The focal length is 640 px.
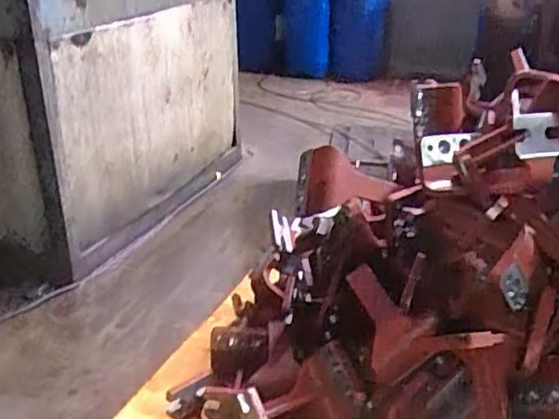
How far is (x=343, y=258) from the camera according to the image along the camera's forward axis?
1.030 metres

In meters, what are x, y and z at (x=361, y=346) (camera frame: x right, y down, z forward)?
(0.114, 0.191, 0.898)

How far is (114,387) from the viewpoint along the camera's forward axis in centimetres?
123.0

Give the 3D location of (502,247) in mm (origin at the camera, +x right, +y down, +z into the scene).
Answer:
(271, 45, 768)

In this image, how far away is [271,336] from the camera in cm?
102.6

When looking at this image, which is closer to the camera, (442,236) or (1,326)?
(442,236)

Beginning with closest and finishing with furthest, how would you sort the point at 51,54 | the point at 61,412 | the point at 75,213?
the point at 61,412
the point at 51,54
the point at 75,213

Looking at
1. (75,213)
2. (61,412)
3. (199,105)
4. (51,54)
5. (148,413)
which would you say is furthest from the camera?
(199,105)

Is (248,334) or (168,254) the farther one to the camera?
(168,254)

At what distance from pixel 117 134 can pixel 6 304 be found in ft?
1.613

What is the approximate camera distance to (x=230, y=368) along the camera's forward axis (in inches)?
42.00

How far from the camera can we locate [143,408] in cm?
98.0

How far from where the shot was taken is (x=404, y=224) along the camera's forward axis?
2.808ft

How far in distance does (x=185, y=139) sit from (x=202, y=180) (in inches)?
5.74

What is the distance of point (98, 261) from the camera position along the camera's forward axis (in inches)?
62.90

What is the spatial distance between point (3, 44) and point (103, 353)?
0.705 metres

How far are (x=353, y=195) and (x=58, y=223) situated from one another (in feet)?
2.924

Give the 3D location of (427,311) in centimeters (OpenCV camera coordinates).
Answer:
(19.0, 13.1, 81.8)

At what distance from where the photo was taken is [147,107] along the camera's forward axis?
5.813ft

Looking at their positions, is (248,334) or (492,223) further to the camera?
(248,334)

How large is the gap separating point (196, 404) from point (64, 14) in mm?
942

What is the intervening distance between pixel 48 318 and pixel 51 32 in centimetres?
62.7

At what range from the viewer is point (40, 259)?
164.0cm
